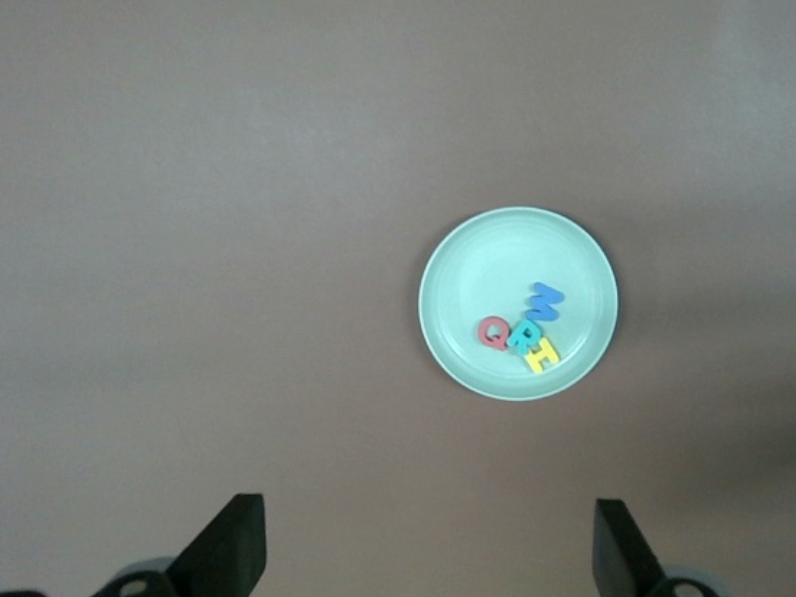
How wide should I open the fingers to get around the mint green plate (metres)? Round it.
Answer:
Just about 0.20 metres.
